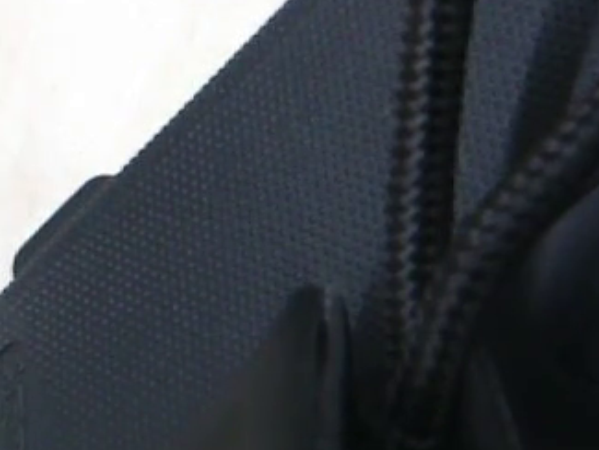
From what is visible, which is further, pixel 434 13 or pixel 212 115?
pixel 212 115

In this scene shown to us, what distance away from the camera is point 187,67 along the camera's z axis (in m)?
0.23

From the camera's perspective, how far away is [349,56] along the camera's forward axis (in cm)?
13.3

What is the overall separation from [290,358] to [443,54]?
3.8cm

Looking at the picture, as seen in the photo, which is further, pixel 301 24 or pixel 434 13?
pixel 301 24

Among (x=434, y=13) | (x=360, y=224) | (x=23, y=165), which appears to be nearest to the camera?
(x=434, y=13)

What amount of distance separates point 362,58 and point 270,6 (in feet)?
0.29

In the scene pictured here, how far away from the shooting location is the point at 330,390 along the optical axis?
9.3cm

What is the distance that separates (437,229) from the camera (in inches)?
4.20

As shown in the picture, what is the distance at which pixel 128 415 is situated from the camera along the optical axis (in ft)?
0.49

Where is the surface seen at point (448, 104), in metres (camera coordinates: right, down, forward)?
(0.017, -0.014, 0.104)

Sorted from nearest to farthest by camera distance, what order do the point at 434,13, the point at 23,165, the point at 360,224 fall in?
1. the point at 434,13
2. the point at 360,224
3. the point at 23,165

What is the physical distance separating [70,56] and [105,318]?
0.12 metres

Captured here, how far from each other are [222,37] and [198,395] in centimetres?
10.7

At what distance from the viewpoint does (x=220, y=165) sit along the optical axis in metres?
0.14

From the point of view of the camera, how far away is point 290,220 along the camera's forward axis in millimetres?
137

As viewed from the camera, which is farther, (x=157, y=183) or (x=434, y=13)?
(x=157, y=183)

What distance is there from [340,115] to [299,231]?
18 millimetres

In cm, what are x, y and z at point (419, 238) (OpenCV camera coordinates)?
(1.4, 0.2, 10.7)

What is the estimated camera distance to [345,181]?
0.13 meters

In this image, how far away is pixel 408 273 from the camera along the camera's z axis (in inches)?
4.22

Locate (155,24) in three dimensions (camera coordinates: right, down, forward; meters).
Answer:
(-0.037, -0.051, 0.235)

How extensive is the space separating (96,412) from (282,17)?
7.0 cm
